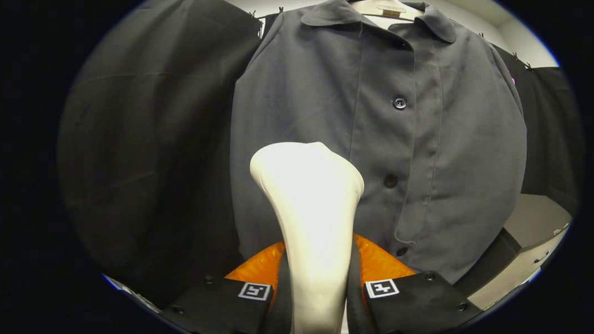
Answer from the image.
As seen in the photo, which lies farther from the camera: the dark grey buttoned shirt at [438, 139] or the spot at [273, 294]?
dark grey buttoned shirt at [438, 139]
Please report the distance between the lens and the white garment steamer at [310, 206]. Measure in cm. Digits only.
11.5
Distance of the spot at [424, 195] from the lens (cm)? Digits only.
17.8
Which is further into the scene, the spot at [178, 80] or the spot at [356, 162]?
spot at [178, 80]
What's the range from the camera to the spot at [265, 259] (cm)? Digits only.
10.2
Need depth of the spot at [407, 203] from the camera. Measure in cm. Digits only.
18.5
